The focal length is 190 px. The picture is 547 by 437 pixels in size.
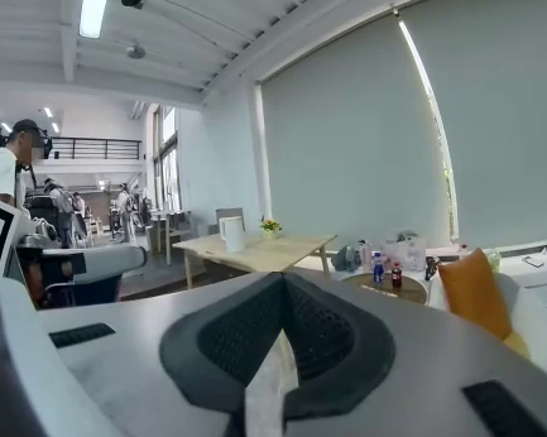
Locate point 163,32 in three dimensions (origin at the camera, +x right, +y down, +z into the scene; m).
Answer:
(-1.200, -1.842, 1.259)

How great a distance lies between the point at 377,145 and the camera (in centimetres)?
134.8

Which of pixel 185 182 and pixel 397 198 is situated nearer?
pixel 397 198

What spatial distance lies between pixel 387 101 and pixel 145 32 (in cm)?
246.6

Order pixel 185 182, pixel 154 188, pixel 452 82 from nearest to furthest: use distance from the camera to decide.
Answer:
pixel 452 82 → pixel 185 182 → pixel 154 188

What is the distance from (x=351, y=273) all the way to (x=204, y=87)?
3.179m

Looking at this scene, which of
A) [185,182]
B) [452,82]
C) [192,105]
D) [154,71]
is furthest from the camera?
[185,182]

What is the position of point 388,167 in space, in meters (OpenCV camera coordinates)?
(0.913, -0.378, 1.332)

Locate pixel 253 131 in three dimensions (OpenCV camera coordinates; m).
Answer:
(-0.246, -0.999, 2.077)

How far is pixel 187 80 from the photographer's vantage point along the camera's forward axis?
2257 millimetres

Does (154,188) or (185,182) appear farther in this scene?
(154,188)

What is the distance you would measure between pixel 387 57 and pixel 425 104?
51.8 centimetres

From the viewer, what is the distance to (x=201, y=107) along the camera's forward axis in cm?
273.7

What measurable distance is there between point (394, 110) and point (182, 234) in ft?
11.520

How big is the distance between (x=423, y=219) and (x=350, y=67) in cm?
144.3

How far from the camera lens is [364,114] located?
1.344 meters

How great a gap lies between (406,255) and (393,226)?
0.860 ft

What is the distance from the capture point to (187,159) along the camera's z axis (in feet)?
11.393

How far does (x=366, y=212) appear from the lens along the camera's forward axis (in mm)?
1543

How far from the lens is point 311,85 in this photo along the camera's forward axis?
160.4cm

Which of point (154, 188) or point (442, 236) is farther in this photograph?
point (154, 188)

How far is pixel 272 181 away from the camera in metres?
2.211

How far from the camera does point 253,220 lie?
228.6cm
